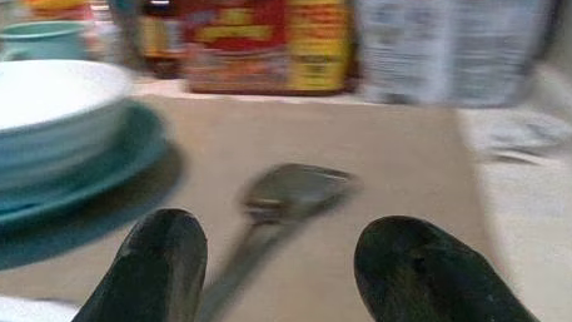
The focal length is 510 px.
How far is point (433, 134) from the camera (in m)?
0.39
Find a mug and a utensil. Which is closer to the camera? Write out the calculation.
Mug: pixel (45, 40), depth ≈ 43.7 cm
Utensil: pixel (292, 192), depth ≈ 29.1 cm
Compare the depths: 29.1 < 43.7
Closer to the camera: utensil
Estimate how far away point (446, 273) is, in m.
0.07
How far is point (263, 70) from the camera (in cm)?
50.2
